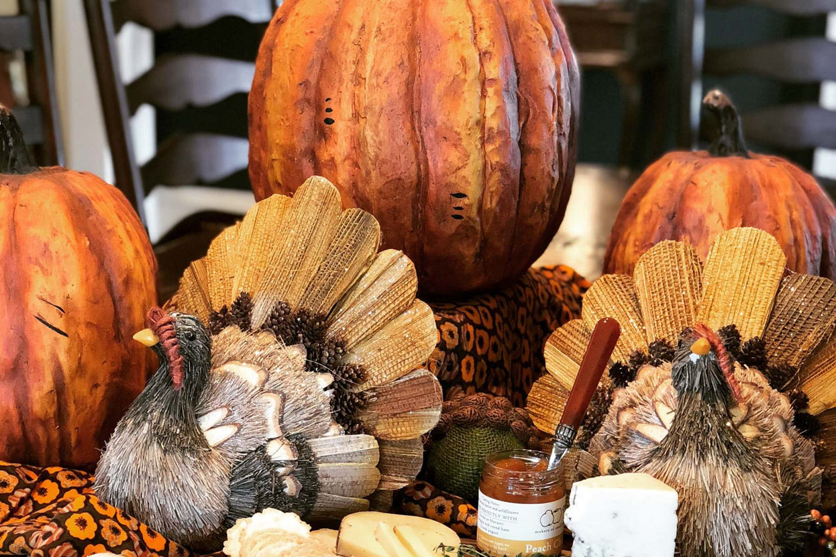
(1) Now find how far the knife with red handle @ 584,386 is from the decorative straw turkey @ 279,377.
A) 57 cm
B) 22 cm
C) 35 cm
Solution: B
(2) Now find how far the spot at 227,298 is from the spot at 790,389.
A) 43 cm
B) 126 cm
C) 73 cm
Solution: A
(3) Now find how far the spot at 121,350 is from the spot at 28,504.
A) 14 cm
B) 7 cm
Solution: A
